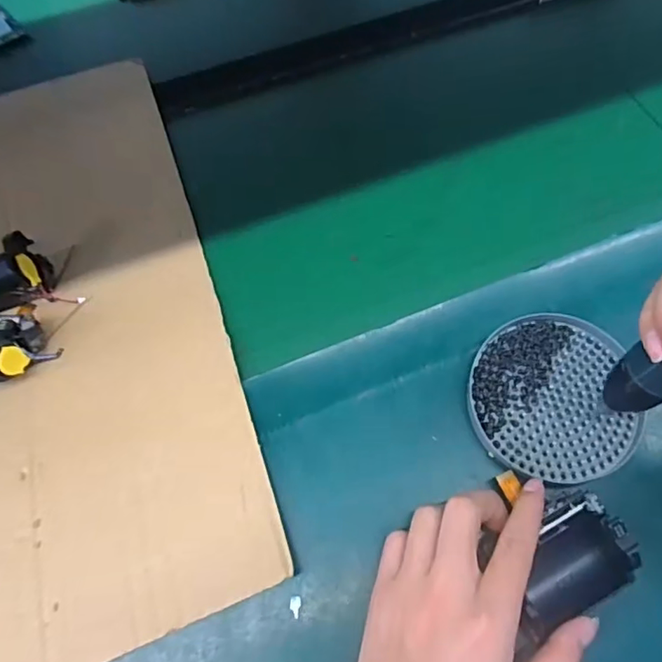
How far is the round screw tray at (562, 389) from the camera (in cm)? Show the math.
Edge pixels: (468, 413), (643, 414)
Real size ~ 12.1 cm
Size in the image = sqrt((643 - 468)**2 + (414 - 413)**2) = 175 px
Focal length ~ 530 px
Depth = focal length * real size / size in the image = 530 * 12.1 / 175 = 36.6 cm
